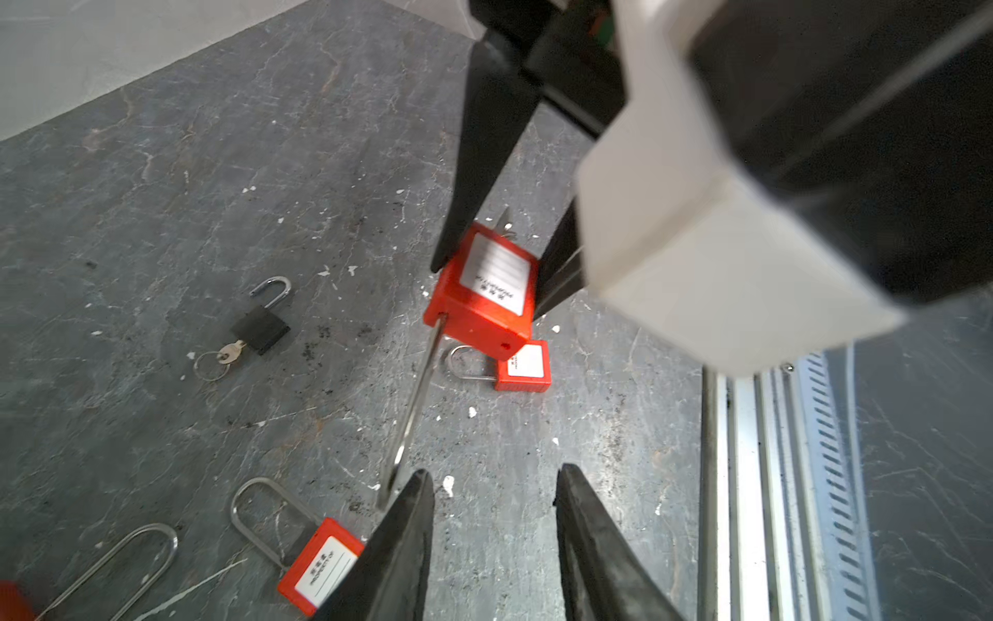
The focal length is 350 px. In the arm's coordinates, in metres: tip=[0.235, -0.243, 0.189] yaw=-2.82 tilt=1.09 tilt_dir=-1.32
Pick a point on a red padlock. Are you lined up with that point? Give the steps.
Red padlock: at (484, 292)
Going straight down, the gripper lands at: (455, 535)
Error right in the picture: about -0.002 m
Error up in the picture: about 0.064 m
Picture right, in the arm's axes = (cos(yaw), sin(yaw)) = (cos(-2.82), sin(-2.82)) = (-0.949, -0.316)
Picture up, in the arm's axes = (-sin(yaw), cos(yaw)) = (0.316, -0.949)
Move = error right * picture right + error up * picture up = -0.002 * (-0.949, -0.316) + 0.064 * (0.316, -0.949) = (0.022, -0.060) m
Target = tip + move = (0.235, -0.243) + (0.022, -0.060) = (0.257, -0.303) m
Distance to move = sqrt(0.022^2 + (-0.060)^2) = 0.064 m
Lined up (within 0.02 m)? 0.064 >= 0.02, so no
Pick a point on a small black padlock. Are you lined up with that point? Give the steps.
Small black padlock: at (260, 328)
Going straight down, the gripper lands at: (455, 535)
Error right in the picture: about -0.161 m
Error up in the picture: about 0.126 m
Picture right, in the arm's axes = (cos(yaw), sin(yaw)) = (cos(-2.82), sin(-2.82)) = (-0.949, -0.316)
Picture up, in the arm's axes = (-sin(yaw), cos(yaw)) = (0.316, -0.949)
Move = error right * picture right + error up * picture up = -0.161 * (-0.949, -0.316) + 0.126 * (0.316, -0.949) = (0.193, -0.069) m
Target = tip + move = (0.235, -0.243) + (0.193, -0.069) = (0.428, -0.312) m
Distance to move = sqrt(0.193^2 + (-0.069)^2) = 0.205 m
Lined up (within 0.02 m)? 0.205 >= 0.02, so no
